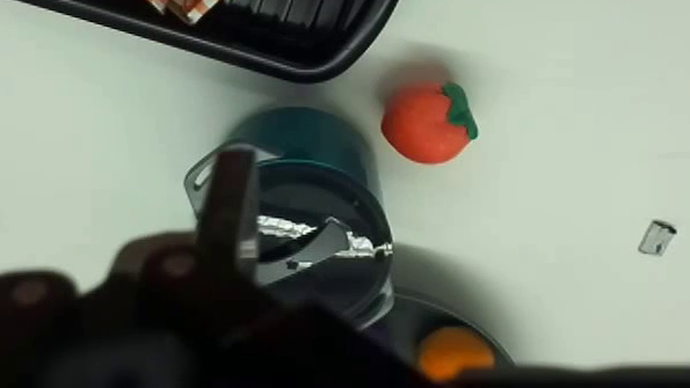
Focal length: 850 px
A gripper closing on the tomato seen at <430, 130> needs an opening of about 52 mm.
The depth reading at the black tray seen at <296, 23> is 525 mm.
